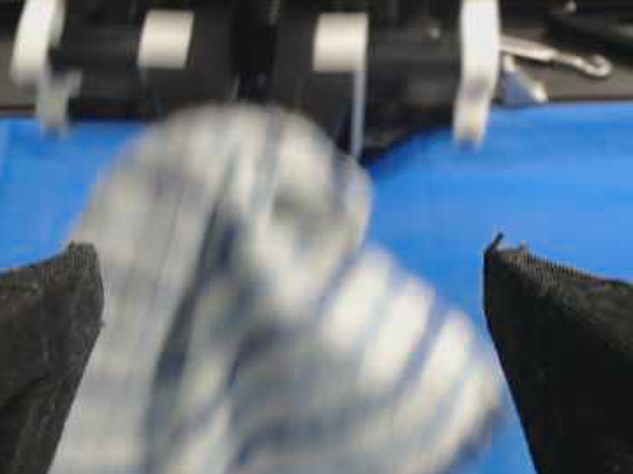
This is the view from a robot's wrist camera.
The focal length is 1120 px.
Query: I need to know if point (x=52, y=154) is closer than 40 cm to the camera.
Result: No
Query: Judging from the image, how far is point (x=36, y=457) from point (x=626, y=155)?
Result: 61.4 cm
Query: Give the depth of point (x=605, y=337) relative to the camera.
Result: 11.9 cm
Query: Guess how far point (x=55, y=381) is from the lens.
Result: 14.6 cm
Query: Depth to point (x=36, y=457), please.
Result: 13.9 cm
Query: Let me know the depth of point (x=625, y=348).
Result: 11.5 cm
Query: How far off is point (x=14, y=358) from whoever took this picture?
Result: 12.8 cm
